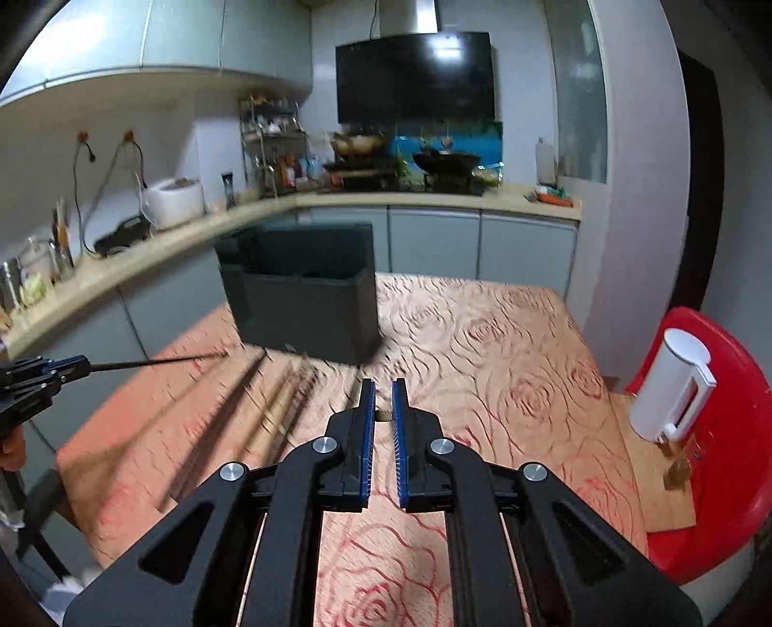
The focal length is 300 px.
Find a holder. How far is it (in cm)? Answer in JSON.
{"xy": [303, 299], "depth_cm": 33.7}
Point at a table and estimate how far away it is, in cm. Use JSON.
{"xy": [506, 347], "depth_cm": 38.1}
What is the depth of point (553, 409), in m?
0.276
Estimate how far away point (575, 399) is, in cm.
28.3
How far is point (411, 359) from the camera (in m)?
0.375
